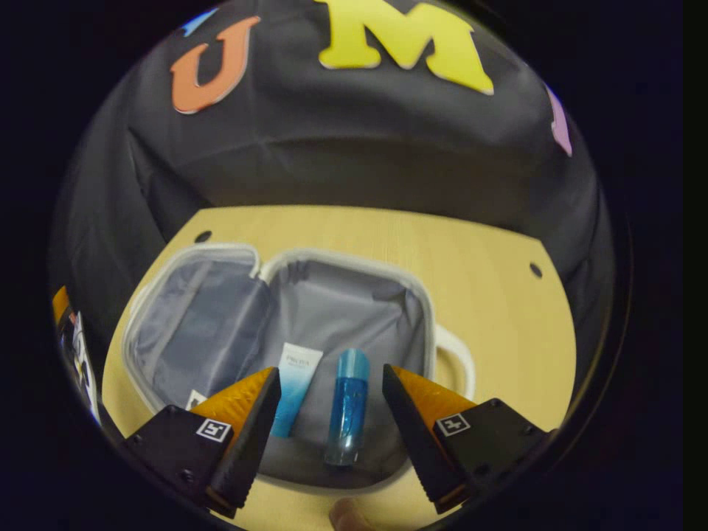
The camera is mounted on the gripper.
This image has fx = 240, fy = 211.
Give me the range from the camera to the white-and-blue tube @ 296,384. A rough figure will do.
9 in
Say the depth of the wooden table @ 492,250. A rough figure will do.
17 in
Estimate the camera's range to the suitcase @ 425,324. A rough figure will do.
10 in
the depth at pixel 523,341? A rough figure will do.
11 in
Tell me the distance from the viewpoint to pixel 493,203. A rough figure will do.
22 in
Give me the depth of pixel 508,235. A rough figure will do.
19 in
